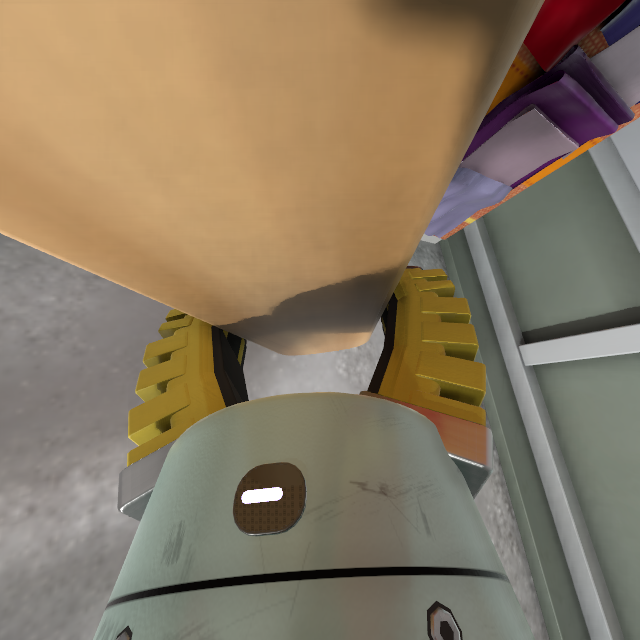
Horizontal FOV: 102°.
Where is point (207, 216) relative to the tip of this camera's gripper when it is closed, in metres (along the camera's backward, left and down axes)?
(0.085, 0.009, -0.013)

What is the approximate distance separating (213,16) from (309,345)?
15.3 cm

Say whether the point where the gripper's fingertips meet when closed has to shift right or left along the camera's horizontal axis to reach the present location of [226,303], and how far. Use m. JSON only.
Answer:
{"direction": "left", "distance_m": 0.019}

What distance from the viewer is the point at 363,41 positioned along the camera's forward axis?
0.02 m

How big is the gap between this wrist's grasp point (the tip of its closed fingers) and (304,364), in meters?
0.22

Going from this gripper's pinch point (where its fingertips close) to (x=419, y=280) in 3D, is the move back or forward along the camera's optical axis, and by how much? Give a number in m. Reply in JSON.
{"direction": "back", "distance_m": 0.018}

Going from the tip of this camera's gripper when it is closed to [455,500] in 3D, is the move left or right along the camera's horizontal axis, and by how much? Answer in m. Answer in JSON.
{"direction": "right", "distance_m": 0.026}

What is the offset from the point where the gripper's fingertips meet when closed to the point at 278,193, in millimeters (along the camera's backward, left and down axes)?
(87, 0, -15)

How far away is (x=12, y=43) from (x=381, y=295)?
2.87 inches

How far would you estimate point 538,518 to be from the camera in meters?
0.43

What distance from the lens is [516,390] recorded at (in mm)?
493

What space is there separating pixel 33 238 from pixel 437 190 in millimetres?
53

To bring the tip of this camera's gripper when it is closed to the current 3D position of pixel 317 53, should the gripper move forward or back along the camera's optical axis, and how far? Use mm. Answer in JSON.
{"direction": "back", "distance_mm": 100}

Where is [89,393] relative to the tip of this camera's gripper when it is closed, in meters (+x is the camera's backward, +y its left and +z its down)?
(-0.107, 0.196, 0.065)

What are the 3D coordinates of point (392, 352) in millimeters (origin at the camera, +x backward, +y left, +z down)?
(-76, -22, 10)

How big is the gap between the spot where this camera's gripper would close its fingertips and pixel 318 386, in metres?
0.23

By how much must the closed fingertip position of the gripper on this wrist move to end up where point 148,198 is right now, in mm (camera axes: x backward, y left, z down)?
(89, 14, -13)

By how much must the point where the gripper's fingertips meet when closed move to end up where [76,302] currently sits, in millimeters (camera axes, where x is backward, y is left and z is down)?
(-120, 221, -16)

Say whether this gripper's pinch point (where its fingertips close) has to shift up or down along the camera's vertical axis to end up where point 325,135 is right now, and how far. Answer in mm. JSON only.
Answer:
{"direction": "up", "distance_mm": 17}

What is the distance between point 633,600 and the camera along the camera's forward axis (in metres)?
0.39
